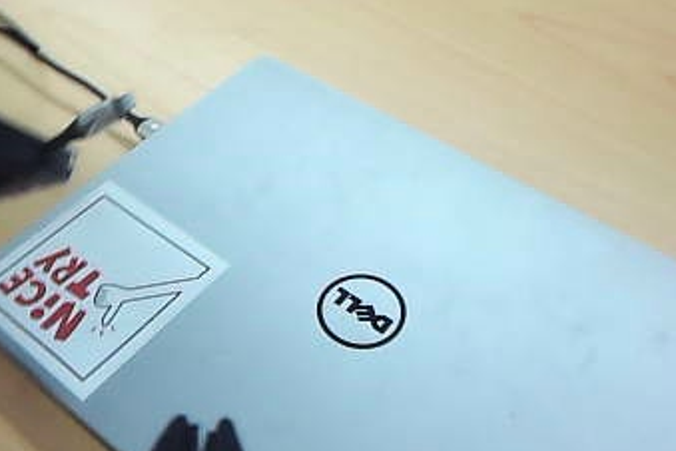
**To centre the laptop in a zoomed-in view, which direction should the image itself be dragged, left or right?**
left

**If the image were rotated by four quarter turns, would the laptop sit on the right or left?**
right

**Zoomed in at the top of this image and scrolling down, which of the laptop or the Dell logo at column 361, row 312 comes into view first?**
the Dell logo

